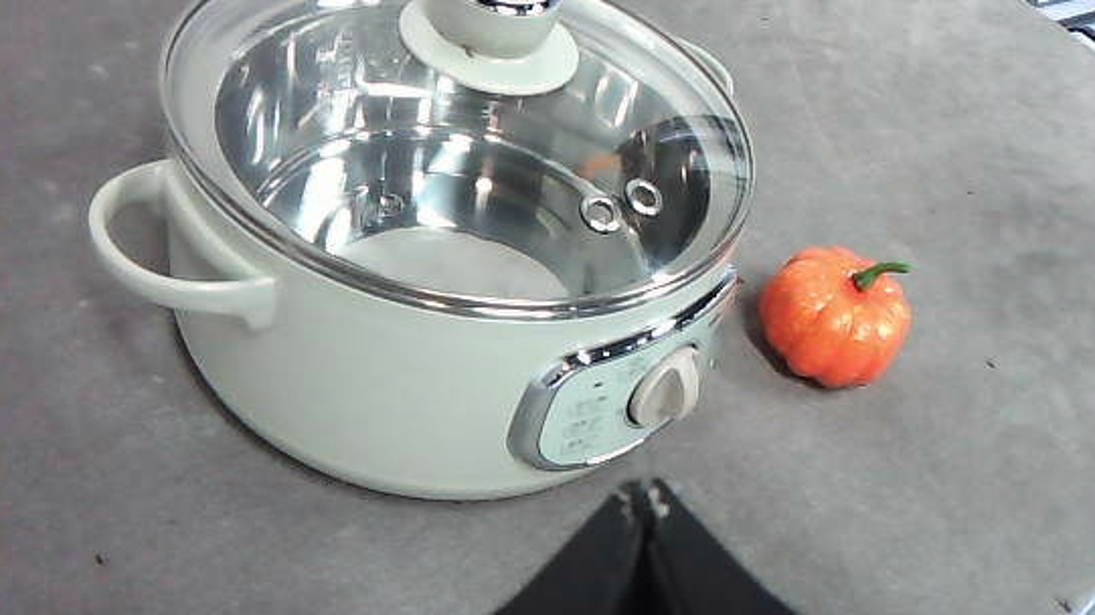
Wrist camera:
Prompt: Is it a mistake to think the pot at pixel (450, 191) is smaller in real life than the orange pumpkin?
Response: Yes.

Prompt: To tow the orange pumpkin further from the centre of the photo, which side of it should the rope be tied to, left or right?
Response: Right.

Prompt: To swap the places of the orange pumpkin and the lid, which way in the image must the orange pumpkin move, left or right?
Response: Left.

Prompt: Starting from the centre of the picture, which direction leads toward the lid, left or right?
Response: Left.

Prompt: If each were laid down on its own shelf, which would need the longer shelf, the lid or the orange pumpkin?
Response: The lid.

